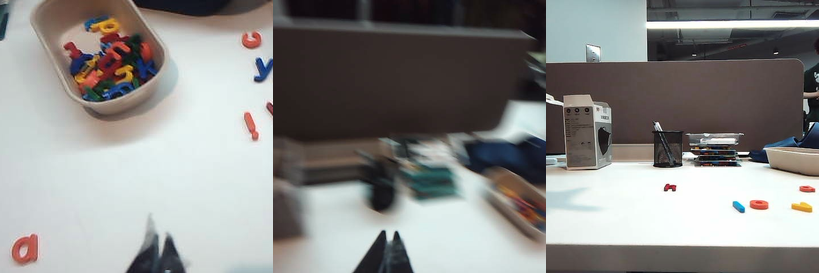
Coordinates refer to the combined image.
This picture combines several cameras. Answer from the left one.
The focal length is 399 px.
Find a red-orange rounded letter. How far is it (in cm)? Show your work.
Position in the image: (25, 248)
Opposite edges: (11, 249), (38, 249)
Span in the image = 38 - 11 = 27 px
True span ≈ 2.4 cm
Distance from the camera = focal length · true span / span in the image = 399 · 2.4 / 27 = 35.5 cm
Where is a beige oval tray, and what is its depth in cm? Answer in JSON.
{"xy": [55, 12], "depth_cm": 49.4}
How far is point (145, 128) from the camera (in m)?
0.433
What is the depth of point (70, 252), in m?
0.362
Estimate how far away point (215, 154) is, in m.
0.412
